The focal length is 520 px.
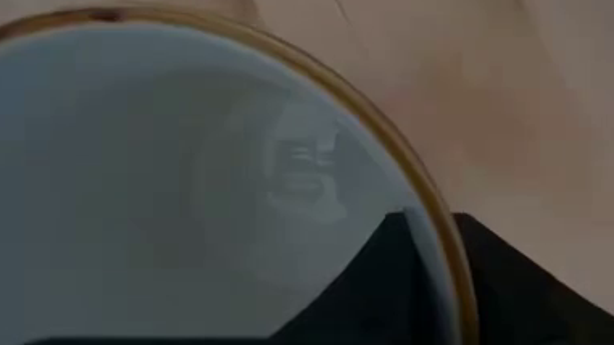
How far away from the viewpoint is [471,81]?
7.47 inches

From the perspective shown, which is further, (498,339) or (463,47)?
(463,47)

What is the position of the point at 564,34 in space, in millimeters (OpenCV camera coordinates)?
(94, -51, 178)

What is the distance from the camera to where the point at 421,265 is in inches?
3.18

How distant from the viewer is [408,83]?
0.644 feet

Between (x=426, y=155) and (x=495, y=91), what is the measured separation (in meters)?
0.036

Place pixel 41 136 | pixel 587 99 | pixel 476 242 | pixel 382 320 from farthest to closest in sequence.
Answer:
pixel 587 99 > pixel 41 136 > pixel 476 242 > pixel 382 320

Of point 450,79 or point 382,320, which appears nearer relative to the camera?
point 382,320

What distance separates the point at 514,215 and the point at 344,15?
101 mm

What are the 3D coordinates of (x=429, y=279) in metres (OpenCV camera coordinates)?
(0.019, 0.017, 0.080)

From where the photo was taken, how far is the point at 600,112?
0.178m

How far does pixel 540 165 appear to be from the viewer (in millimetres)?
187

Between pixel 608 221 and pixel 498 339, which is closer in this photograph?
pixel 498 339

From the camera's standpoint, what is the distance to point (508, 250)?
8.3 cm

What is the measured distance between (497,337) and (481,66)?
0.140 m

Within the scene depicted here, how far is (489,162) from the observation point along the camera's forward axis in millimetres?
192

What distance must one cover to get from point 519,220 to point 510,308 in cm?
13.9

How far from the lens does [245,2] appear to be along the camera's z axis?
20.9 centimetres

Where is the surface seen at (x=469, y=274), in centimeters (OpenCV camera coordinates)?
(2.5, 1.6, 7.8)

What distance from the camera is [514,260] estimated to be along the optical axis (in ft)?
0.259

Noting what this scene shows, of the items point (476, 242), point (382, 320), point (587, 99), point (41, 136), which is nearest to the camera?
point (382, 320)

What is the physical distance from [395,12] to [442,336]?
5.67 inches

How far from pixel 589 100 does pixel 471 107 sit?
0.043 meters
